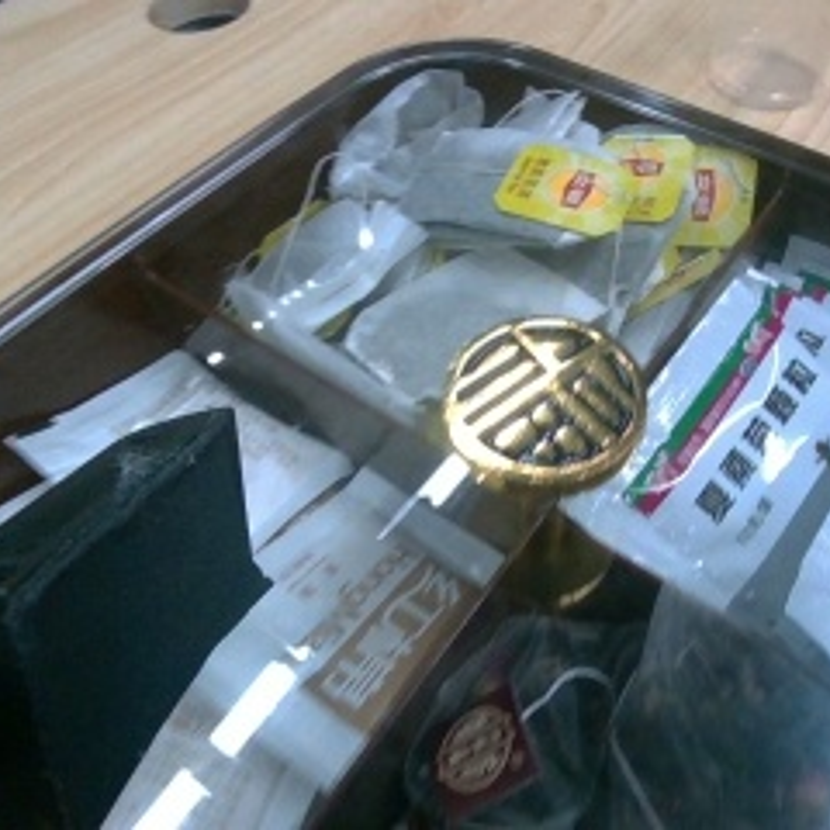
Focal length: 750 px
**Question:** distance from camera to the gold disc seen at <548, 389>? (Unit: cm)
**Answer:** 12 centimeters or so.

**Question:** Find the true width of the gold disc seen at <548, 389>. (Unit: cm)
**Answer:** Just about 3 centimeters.

